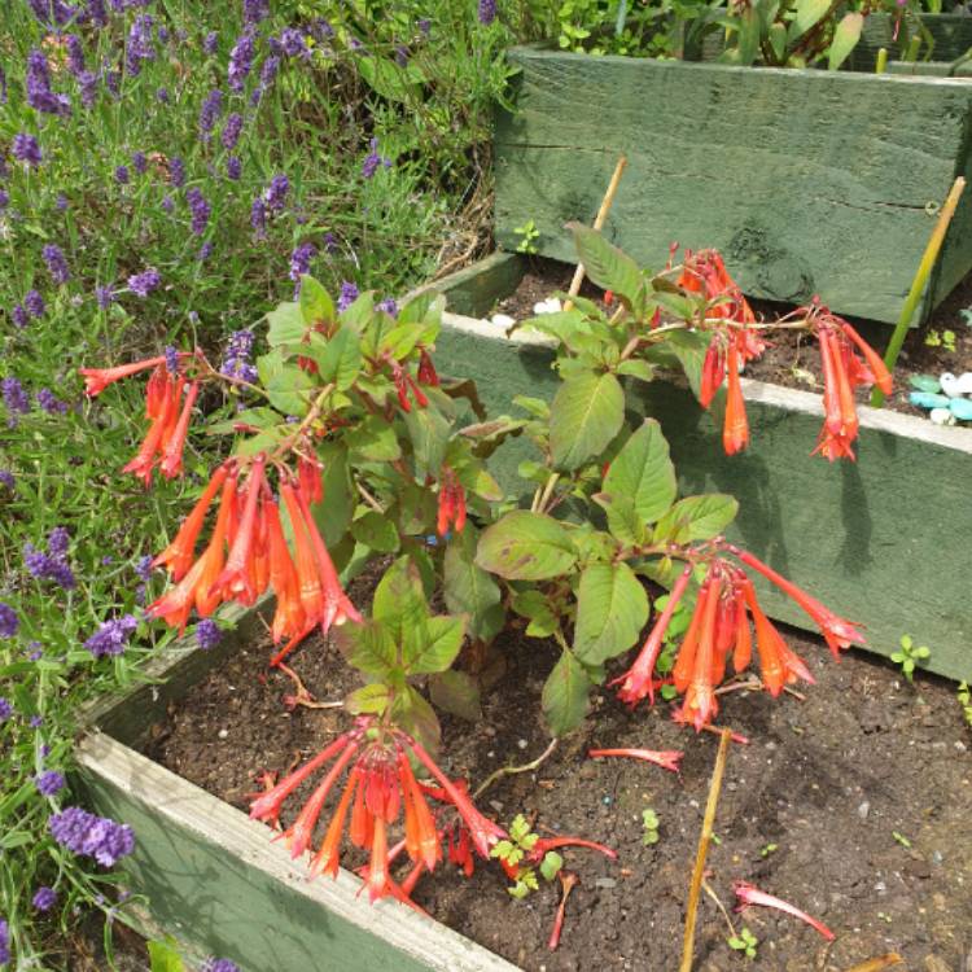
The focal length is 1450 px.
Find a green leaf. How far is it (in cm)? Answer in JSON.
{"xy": [472, 587], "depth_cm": 86.1}
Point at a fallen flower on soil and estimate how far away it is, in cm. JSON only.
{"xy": [776, 903], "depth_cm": 85.1}
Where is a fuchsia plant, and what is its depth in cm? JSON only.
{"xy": [465, 538], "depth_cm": 86.8}
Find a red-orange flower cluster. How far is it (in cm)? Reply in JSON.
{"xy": [375, 805], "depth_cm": 72.9}
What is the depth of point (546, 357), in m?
1.045
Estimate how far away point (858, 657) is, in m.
1.014
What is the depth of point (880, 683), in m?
0.992
